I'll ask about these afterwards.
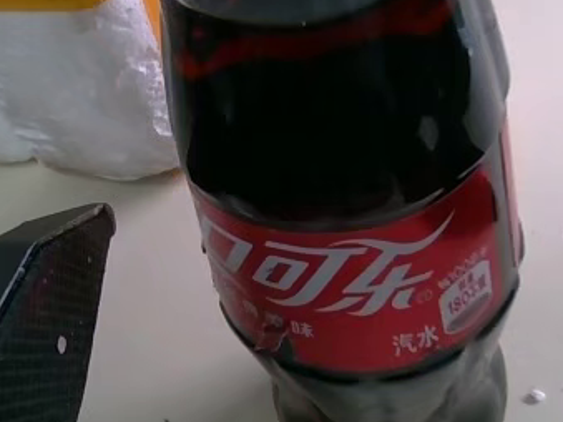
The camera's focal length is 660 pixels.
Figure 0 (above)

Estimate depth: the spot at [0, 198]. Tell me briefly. Roughly 0.263 m.
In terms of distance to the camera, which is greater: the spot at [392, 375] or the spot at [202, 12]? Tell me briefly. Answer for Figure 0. Probably the spot at [392, 375].
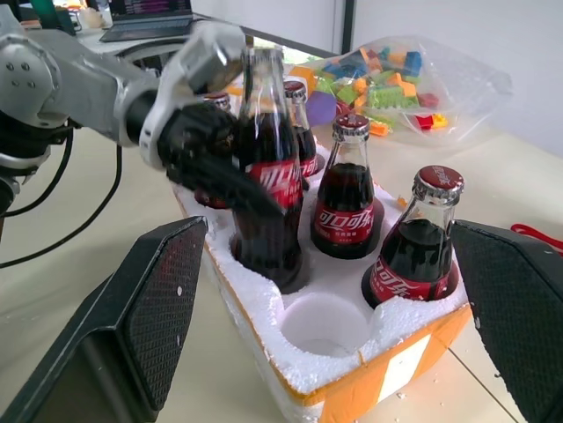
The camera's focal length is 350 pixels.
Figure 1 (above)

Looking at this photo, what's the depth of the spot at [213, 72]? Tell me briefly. Depth: 0.234 m.
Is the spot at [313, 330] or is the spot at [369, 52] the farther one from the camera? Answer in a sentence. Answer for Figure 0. That's the spot at [313, 330].
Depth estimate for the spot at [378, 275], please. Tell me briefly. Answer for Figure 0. Roughly 0.093 m.
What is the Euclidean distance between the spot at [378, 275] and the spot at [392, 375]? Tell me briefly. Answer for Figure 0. Straight line: 0.024 m.
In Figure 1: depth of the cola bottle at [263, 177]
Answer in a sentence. I'd estimate 0.234 m.
